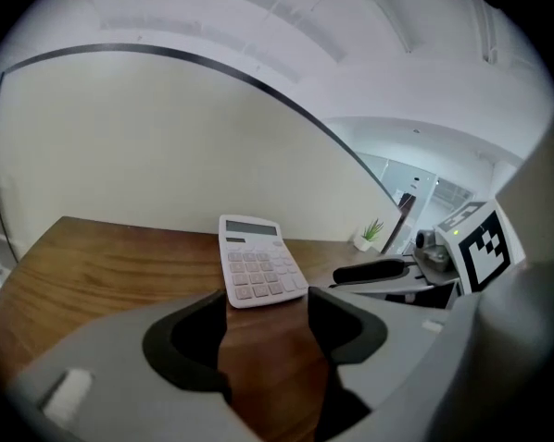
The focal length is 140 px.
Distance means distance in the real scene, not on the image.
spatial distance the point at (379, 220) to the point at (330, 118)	2717 mm
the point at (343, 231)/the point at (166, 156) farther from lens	the point at (343, 231)
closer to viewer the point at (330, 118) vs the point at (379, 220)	the point at (379, 220)
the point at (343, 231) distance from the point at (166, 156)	510 mm
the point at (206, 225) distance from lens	225 mm
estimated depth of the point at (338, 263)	322 mm
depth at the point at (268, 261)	199 mm
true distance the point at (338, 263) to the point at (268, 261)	211 mm
